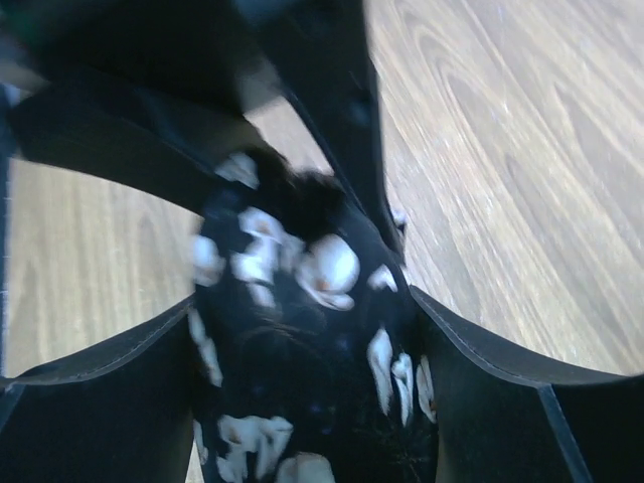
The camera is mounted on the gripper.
Laterally, the coiled black flower-dotted fabric necktie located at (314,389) lies away from the gripper tips by 0.003 metres to the right.
The coiled black flower-dotted fabric necktie lies at roughly 0.095 metres from the camera.
